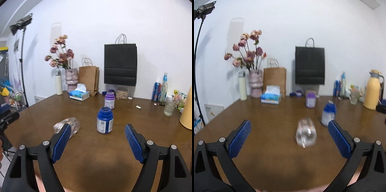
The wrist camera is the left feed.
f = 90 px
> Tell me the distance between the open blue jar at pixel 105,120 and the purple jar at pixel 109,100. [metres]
0.22 metres or so.
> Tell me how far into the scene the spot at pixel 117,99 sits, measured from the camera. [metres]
About 0.71 metres from the camera.
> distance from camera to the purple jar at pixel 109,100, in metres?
0.53 metres or so.
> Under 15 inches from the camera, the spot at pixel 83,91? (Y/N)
N.
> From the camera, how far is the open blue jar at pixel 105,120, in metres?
The open blue jar at pixel 105,120 sits about 0.32 metres away.
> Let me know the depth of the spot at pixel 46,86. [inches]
45 inches.
